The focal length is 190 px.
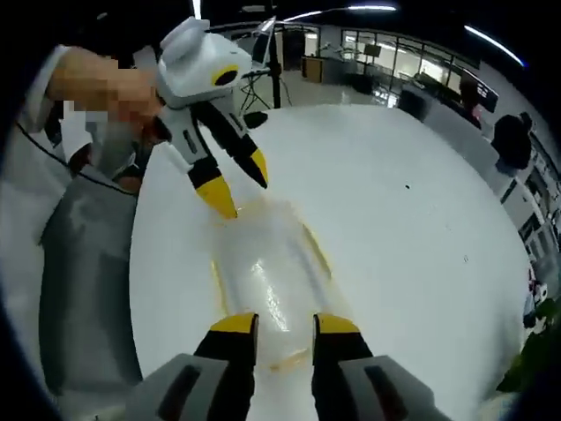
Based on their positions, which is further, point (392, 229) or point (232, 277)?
point (392, 229)

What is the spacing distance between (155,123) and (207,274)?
20.8 centimetres

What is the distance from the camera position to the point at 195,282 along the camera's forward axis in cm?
23.3

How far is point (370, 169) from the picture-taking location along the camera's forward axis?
0.387m

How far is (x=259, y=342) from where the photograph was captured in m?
0.184

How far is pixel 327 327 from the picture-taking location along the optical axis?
86 millimetres

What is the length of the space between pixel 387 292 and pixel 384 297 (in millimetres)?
10

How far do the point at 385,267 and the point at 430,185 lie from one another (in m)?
0.302

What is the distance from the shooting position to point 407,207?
31.6 centimetres

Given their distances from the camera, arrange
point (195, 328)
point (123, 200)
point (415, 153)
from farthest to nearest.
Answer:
1. point (415, 153)
2. point (123, 200)
3. point (195, 328)

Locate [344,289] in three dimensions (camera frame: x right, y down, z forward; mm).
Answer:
(88, 106, 227)

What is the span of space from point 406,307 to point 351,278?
0.103m

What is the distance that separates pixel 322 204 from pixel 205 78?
26.5 centimetres

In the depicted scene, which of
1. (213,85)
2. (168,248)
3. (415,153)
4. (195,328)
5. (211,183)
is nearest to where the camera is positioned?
(213,85)

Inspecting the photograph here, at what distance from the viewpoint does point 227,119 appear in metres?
0.183

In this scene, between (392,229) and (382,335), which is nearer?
(382,335)

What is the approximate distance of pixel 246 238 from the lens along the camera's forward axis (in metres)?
0.279

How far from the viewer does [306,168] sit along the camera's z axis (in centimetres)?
38.3

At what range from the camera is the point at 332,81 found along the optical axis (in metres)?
3.847

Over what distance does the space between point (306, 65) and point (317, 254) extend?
5161mm

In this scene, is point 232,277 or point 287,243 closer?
point 232,277

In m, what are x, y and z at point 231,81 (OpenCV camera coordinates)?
(-0.045, -0.121, 0.138)

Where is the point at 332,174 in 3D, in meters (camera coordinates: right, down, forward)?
(0.109, -0.076, 0.372)
